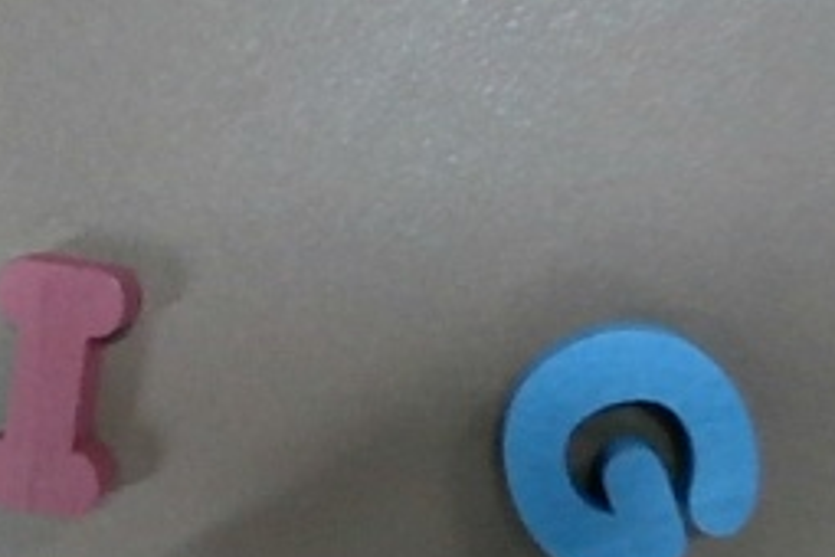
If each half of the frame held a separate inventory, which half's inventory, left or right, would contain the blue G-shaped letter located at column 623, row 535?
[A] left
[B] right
[B]
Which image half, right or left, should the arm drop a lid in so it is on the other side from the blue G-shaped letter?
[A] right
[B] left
[B]
